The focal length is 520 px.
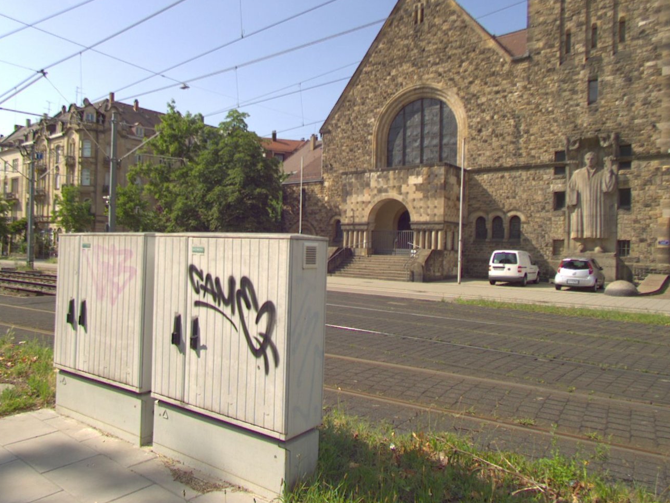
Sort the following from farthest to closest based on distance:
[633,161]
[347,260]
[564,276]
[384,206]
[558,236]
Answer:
[384,206], [347,260], [558,236], [633,161], [564,276]

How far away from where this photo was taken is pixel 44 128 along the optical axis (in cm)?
6853

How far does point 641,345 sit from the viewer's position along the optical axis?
903 centimetres

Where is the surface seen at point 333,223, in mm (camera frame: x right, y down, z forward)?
(-211, -2135, 40520)

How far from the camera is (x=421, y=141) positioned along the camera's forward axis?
122 feet

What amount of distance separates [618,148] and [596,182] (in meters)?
2.16

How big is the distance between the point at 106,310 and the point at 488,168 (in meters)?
27.8

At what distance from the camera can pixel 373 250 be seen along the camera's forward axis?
115 feet

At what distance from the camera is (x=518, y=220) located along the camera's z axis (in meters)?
33.0

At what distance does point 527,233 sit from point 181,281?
31668 mm

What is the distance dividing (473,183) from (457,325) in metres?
25.3

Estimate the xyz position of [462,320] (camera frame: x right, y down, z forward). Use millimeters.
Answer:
(2660, 1417, 11445)

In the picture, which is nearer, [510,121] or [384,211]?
[510,121]

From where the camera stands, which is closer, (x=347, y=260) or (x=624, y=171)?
(x=624, y=171)

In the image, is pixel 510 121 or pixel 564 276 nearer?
pixel 564 276

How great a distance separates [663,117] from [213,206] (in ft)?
92.6

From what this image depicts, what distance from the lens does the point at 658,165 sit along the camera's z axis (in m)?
28.8

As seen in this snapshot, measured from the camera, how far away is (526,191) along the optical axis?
3246 cm

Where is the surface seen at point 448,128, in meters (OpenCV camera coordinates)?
(7.56, -8.10, 35.96)

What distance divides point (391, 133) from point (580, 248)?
14689 millimetres

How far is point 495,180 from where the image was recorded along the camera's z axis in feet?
110

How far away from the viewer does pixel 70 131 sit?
6401 centimetres

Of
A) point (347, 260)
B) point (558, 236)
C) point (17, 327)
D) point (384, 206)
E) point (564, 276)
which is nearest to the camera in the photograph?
point (17, 327)
